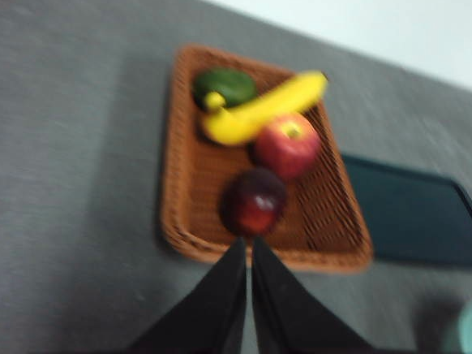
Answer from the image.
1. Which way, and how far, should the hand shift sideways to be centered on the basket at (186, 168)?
0.061 meters to the left
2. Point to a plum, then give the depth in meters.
(254, 200), 0.325 meters
